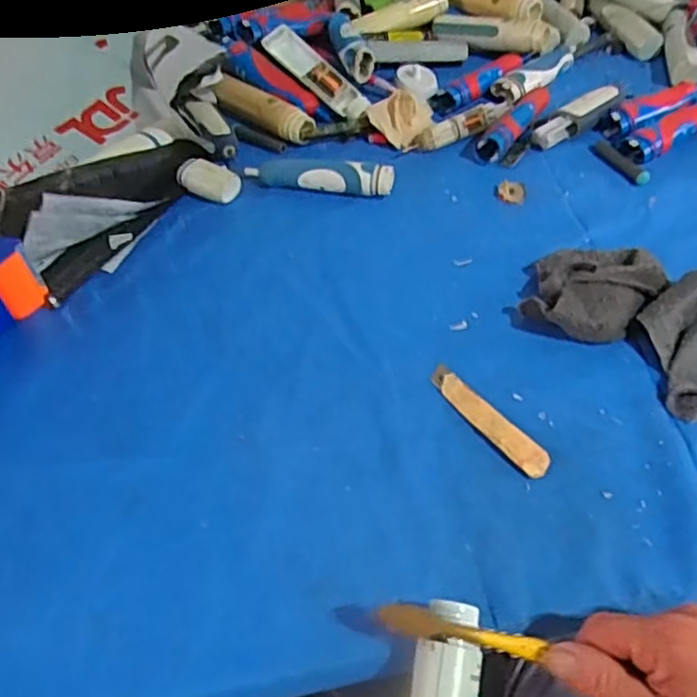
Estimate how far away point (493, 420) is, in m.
0.475
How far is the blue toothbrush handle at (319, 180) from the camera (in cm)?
65.0
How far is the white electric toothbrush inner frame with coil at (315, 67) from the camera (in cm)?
72.8
